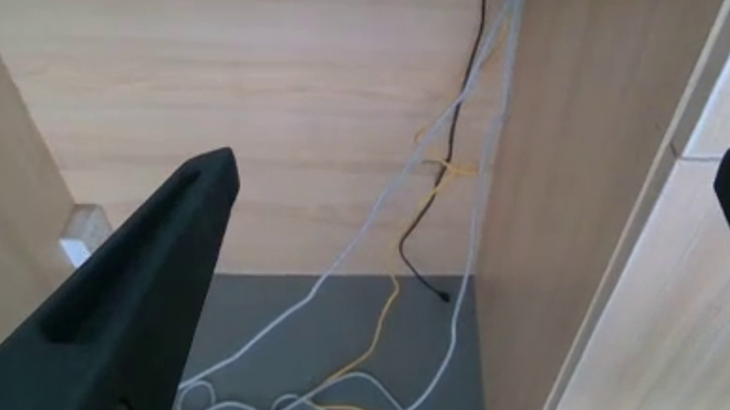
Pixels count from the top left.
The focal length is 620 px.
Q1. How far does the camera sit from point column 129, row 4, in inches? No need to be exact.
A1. That's 36 inches.

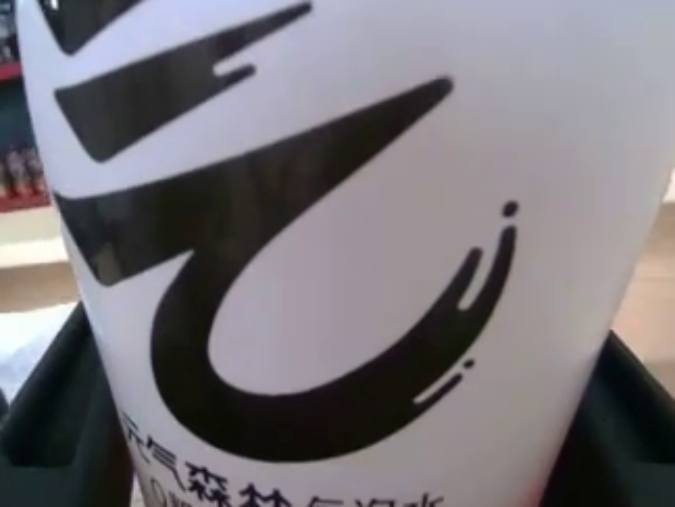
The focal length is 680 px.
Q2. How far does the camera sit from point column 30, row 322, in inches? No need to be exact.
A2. That's 18 inches.

